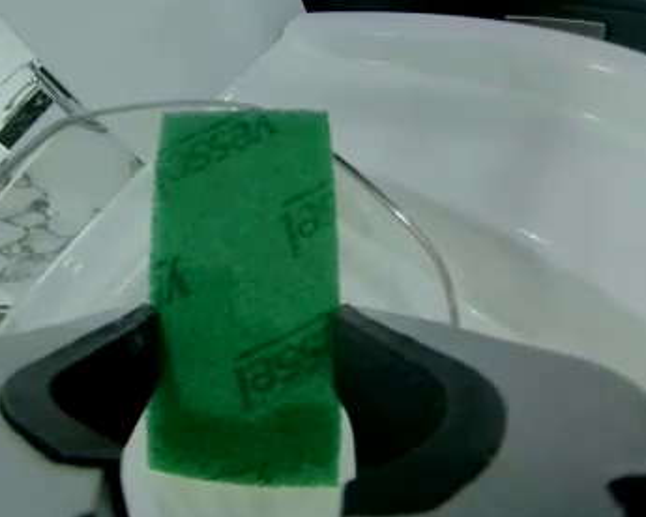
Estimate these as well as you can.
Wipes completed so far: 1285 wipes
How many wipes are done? 1285 wipes have been completed so far.
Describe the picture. A gripper with dark fingertips holds a green scouring sponge over a glossy white basin, with a thin pale tube or wire behind it.
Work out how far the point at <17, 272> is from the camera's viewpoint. 37.1 centimetres
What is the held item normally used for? Scrubbing and cleaning surfaces
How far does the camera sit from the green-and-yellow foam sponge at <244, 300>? 9.3 centimetres
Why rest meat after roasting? Resting helps the meat keep its juices when it is cut.
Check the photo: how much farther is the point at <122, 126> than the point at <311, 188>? 7.2 centimetres
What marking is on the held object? Repeated dark lettering
